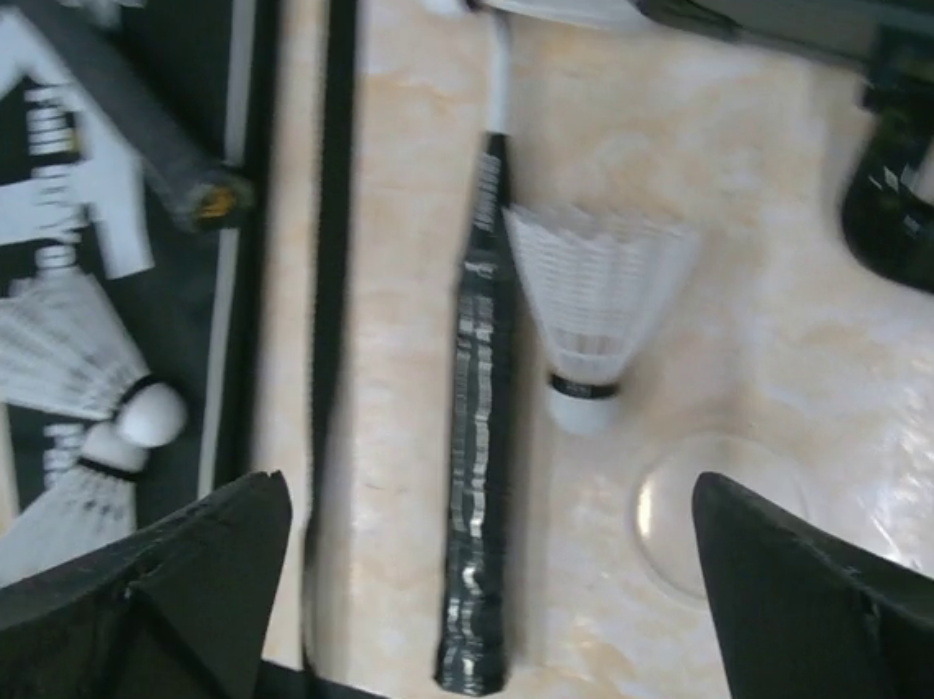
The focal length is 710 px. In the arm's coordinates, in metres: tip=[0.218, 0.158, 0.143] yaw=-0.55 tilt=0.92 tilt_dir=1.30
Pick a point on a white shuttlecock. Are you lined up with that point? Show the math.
White shuttlecock: pixel (61, 357)
Where the gripper would land if lowered straight down: (603, 440)
Offset right in the picture ≈ -0.211 m
Offset up in the picture ≈ 0.031 m
Picture right, in the arm's axes = (cos(yaw), sin(yaw)) = (cos(-0.55), sin(-0.55)) = (0.853, -0.523)
Picture up, in the arm's axes = (-sin(yaw), cos(yaw)) = (0.523, 0.853)
Move = offset right × picture right + offset up × picture up = -0.211 × (0.853, -0.523) + 0.031 × (0.523, 0.853) = (-0.164, 0.137) m
Target = tip + move = (0.218, 0.158) + (-0.164, 0.137) = (0.054, 0.295) m
Distance to move = √((-0.164)² + 0.137²) = 0.214 m
Lined up (within 0.02 m)? 0.214 ≥ 0.02, so no
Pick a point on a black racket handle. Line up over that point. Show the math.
Black racket handle: pixel (471, 655)
Where the gripper would land if lowered straight down: (603, 440)
Offset right in the picture ≈ -0.047 m
Offset up in the picture ≈ -0.083 m
Picture right, in the arm's axes = (cos(yaw), sin(yaw)) = (cos(-0.55), sin(-0.55)) = (0.853, -0.523)
Picture up, in the arm's axes = (-sin(yaw), cos(yaw)) = (0.523, 0.853)
Move = offset right × picture right + offset up × picture up = -0.047 × (0.853, -0.523) + (-0.083) × (0.523, 0.853) = (-0.084, -0.046) m
Target = tip + move = (0.218, 0.158) + (-0.084, -0.046) = (0.134, 0.112) m
Distance to move = √((-0.084)² + (-0.046)²) = 0.096 m
Lined up before moving (within 0.02 m)? 0.096 ≥ 0.02, so no
